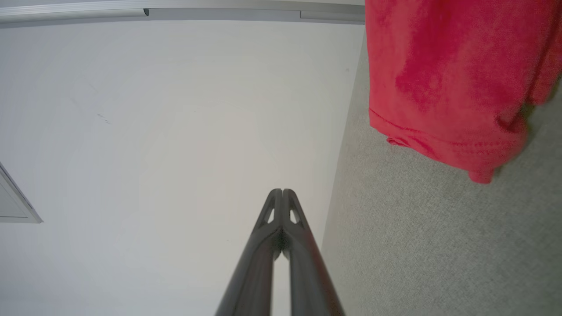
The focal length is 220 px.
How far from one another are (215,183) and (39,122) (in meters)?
0.494

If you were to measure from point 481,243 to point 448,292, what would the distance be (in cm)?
5.3

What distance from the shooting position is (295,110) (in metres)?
0.607

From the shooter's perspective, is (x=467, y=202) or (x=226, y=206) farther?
(x=226, y=206)

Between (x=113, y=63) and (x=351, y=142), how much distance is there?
57.8 cm

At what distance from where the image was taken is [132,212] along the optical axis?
0.707 m

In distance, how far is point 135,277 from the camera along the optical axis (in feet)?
2.773

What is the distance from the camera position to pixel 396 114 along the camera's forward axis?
18.1 centimetres

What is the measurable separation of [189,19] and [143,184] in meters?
0.483

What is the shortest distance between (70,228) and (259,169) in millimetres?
689

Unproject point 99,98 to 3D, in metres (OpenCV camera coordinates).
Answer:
(-0.462, -0.149, 0.546)

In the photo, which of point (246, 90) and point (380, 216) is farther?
point (246, 90)

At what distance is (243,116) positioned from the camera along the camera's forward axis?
1.969 feet

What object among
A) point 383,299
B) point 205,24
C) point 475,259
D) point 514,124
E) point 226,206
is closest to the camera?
point 514,124

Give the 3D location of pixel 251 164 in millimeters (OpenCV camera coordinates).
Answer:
(-88, 24, 669)

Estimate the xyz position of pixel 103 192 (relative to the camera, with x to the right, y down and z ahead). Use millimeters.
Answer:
(-551, 111, 666)

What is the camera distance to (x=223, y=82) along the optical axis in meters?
0.557

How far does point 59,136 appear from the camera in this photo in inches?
22.74

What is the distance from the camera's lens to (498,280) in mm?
125

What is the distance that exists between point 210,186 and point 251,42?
0.433 m

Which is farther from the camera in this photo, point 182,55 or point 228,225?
point 228,225

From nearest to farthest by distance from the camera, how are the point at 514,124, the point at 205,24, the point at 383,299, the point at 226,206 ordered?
the point at 514,124 < the point at 383,299 < the point at 205,24 < the point at 226,206

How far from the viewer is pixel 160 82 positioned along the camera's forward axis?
1.784 feet
